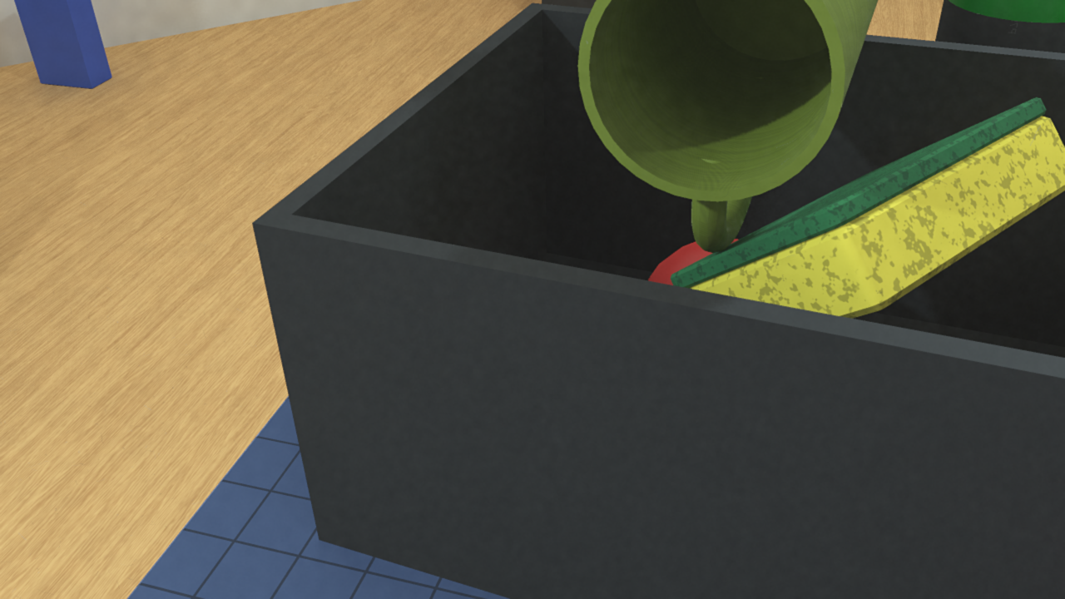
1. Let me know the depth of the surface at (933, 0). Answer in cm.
353.5 cm.
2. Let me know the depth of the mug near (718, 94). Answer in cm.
31.0 cm.
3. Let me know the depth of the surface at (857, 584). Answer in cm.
24.3 cm.
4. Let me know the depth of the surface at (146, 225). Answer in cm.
226.3 cm.
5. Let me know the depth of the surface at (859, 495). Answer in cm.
22.8 cm.
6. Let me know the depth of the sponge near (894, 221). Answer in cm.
25.9 cm.
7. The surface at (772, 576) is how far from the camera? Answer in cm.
25.3 cm.
